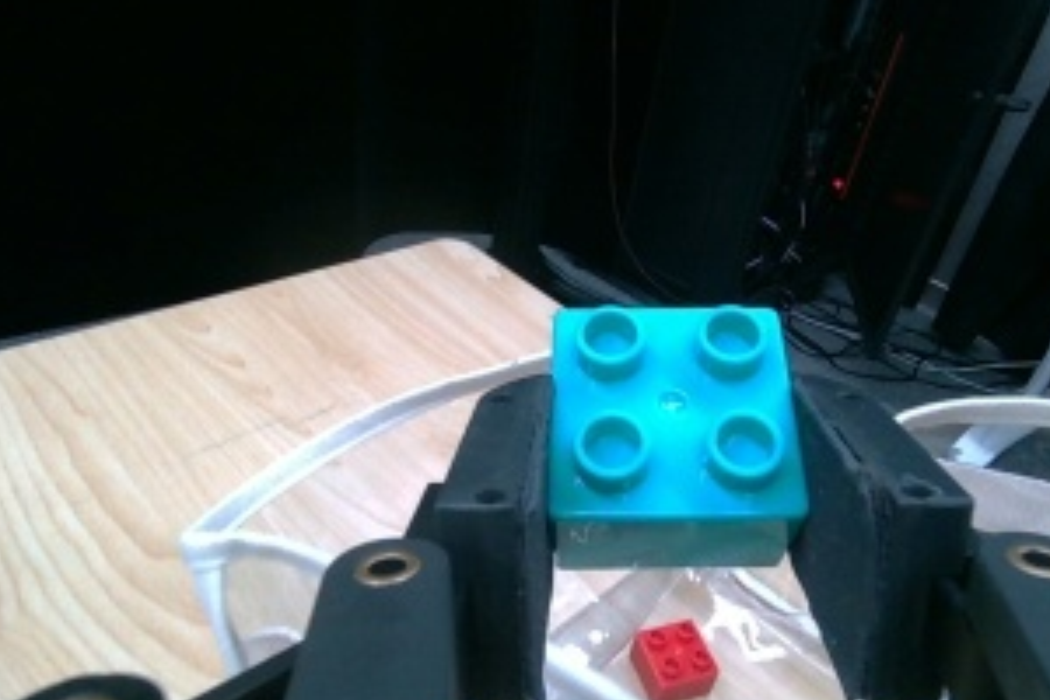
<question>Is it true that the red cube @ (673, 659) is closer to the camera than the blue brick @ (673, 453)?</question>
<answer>no</answer>
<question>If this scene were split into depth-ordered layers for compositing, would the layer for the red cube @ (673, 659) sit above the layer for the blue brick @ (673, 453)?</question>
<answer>no</answer>
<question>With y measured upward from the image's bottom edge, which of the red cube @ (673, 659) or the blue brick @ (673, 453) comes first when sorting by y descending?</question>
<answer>the blue brick</answer>
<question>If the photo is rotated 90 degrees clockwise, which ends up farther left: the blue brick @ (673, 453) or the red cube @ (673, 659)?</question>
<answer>the red cube</answer>
